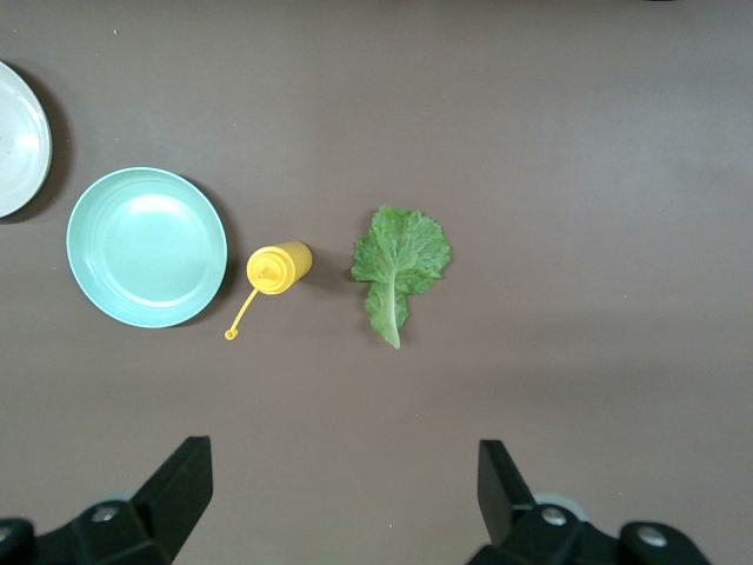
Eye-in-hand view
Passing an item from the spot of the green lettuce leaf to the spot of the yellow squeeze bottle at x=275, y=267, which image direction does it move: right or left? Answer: Left.
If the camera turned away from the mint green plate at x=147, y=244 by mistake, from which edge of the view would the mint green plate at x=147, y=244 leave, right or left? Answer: Left.
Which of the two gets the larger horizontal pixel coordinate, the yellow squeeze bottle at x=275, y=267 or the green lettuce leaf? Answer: The green lettuce leaf.
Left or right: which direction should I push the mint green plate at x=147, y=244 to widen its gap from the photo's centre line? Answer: Left.
